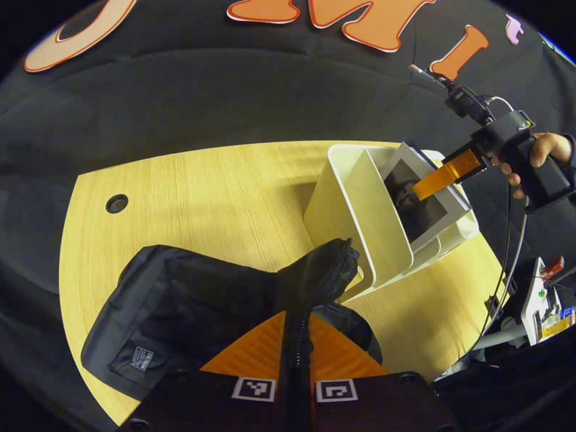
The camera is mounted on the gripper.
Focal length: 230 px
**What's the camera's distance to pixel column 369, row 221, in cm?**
About 40.9 centimetres from the camera.

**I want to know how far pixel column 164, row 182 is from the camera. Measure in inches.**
19.3 inches, roughly.

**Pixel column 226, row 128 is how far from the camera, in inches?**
It's about 20.6 inches away.

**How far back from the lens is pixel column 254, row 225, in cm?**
Looks like 47.1 centimetres.

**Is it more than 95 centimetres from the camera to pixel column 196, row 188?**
No

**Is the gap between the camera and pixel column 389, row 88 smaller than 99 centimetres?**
Yes

